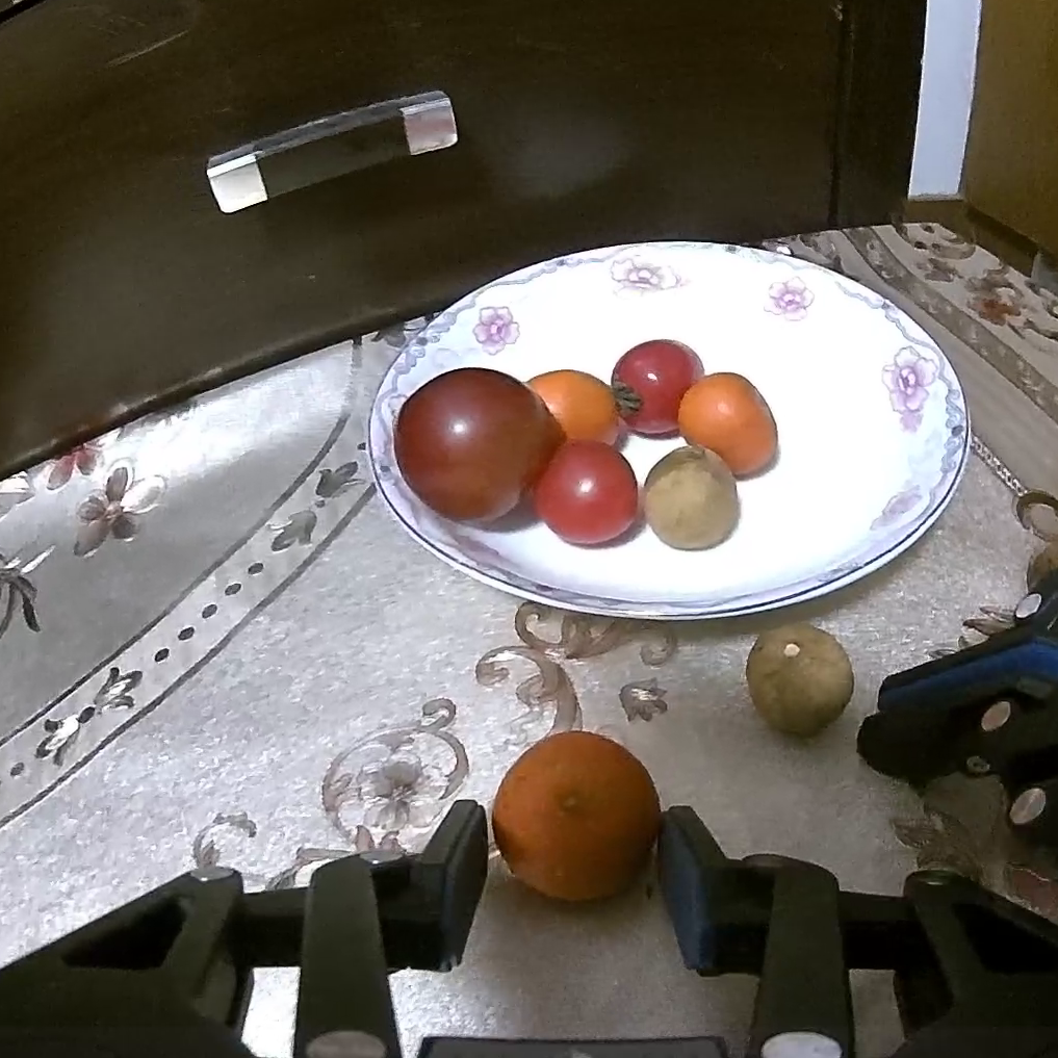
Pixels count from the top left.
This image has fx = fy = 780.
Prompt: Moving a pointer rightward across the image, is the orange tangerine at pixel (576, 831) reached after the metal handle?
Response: Yes

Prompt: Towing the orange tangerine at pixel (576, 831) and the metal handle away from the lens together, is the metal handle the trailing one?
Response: No

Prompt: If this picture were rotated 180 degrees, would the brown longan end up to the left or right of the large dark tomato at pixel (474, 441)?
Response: Left

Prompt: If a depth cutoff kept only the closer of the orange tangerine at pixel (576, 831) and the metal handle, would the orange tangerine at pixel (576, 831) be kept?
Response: Yes

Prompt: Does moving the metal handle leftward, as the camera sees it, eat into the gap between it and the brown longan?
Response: No

